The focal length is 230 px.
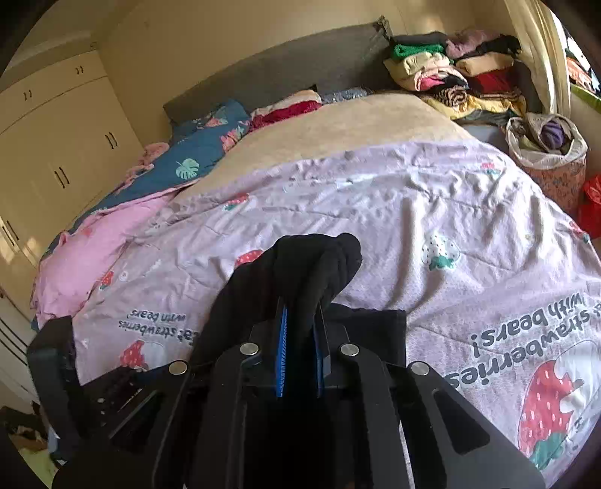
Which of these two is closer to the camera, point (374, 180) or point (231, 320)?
point (231, 320)

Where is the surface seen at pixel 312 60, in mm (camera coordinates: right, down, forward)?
(108, -1443, 1360)

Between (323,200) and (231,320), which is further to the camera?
(323,200)

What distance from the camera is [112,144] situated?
1.817 meters

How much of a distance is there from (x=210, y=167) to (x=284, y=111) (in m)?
0.722

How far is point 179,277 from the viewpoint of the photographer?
40.9 centimetres

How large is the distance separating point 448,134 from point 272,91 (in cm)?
154.3

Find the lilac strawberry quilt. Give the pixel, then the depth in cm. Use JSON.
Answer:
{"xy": [431, 210], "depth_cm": 32.0}

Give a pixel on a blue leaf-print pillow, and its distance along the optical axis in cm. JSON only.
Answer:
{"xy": [195, 158], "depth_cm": 96.5}

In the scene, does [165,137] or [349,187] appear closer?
[349,187]

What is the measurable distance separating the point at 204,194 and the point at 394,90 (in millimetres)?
1561

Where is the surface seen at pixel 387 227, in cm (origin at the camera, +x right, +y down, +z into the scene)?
(13.2, -2.8, 32.5)

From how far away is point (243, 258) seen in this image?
0.384 m

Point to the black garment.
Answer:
(300, 271)

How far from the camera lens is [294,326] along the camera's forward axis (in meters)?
0.101

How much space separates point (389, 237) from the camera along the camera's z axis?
308 millimetres

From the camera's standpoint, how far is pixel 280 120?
54.84 inches

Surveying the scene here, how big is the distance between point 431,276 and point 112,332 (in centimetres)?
60.0

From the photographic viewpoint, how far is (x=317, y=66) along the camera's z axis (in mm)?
1379

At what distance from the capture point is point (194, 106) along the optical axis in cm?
171.5
